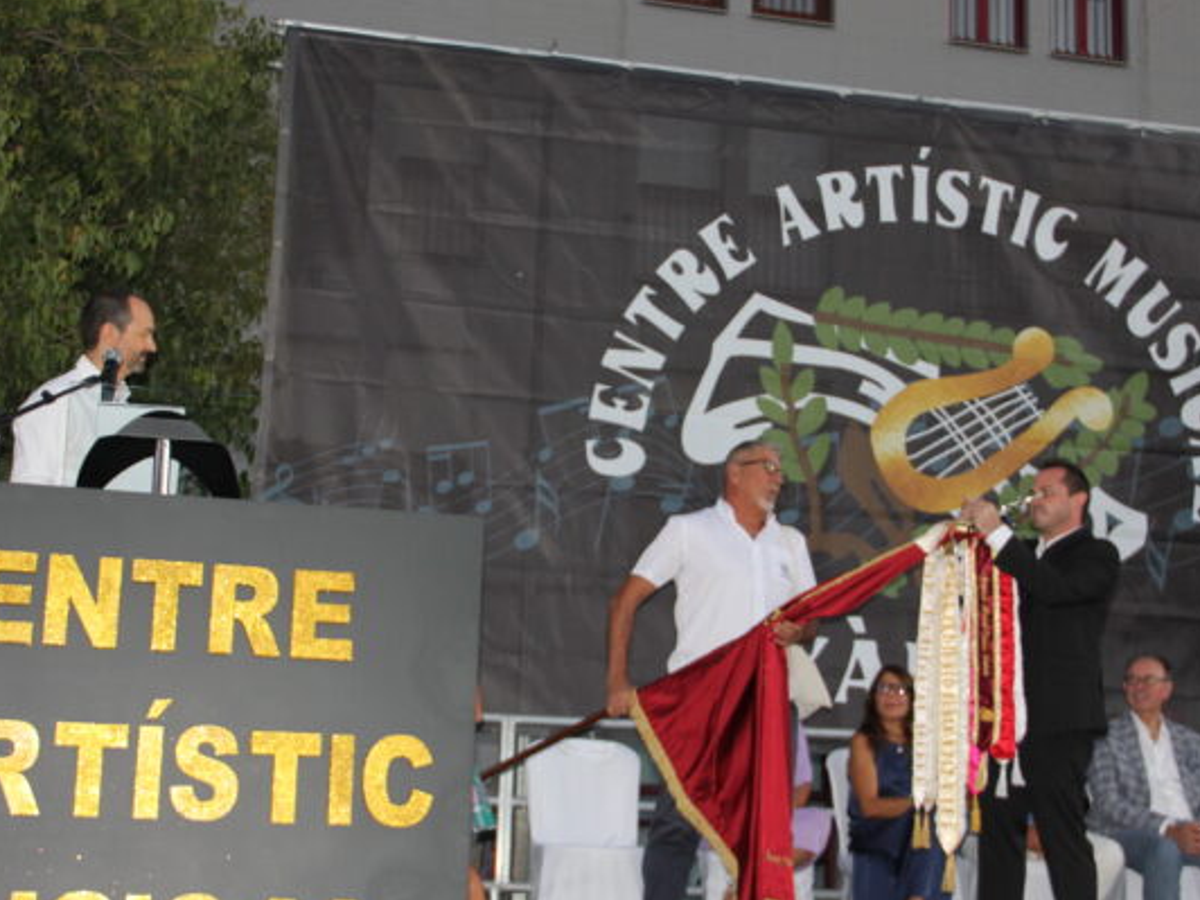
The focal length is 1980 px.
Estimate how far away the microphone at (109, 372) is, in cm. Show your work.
Edges: (110, 348), (115, 402)
Actual span across the view ≈ 13.0 cm
Apparent span = √((115 − 110)² + (402 − 348)²) = 54 px
Distance from the camera = focal length × actual span ÷ apparent span = 1980 × 13.0 ÷ 54 = 476.7 cm
